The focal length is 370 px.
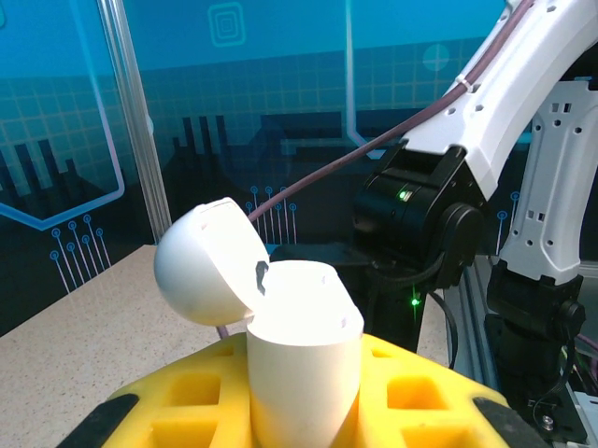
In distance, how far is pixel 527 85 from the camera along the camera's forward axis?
0.827 ft

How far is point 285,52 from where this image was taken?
71.0 cm

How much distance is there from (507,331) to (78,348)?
61.4 cm

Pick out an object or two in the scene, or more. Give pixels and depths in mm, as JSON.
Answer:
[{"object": "white pebble-shaped charging case", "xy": [305, 364], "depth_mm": 56}]

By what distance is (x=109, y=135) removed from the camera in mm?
804

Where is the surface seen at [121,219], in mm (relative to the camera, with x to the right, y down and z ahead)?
(-415, -9, 849)

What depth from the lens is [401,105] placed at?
68.1 cm

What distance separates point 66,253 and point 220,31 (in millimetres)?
542

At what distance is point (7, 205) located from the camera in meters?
0.613

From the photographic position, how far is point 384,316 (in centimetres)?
24.1

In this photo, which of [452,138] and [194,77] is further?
[194,77]

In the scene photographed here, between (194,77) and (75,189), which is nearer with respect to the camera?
(75,189)

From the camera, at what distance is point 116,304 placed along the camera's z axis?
67.2cm

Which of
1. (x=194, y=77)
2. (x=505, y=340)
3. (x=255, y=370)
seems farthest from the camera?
(x=194, y=77)

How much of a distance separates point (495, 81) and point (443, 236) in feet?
0.391

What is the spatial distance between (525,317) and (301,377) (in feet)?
1.386

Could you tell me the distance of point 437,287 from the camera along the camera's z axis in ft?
0.756

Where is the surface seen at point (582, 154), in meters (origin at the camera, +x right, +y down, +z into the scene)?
(0.261, -0.064, 0.331)
